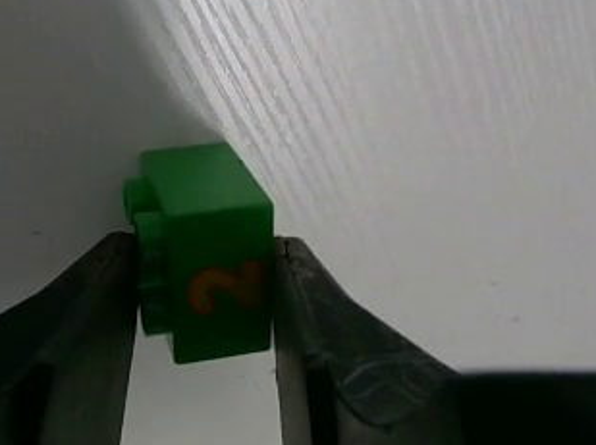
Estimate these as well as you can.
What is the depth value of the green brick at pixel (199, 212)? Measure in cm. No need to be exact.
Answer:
13 cm
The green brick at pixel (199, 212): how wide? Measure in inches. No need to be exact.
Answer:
1 in
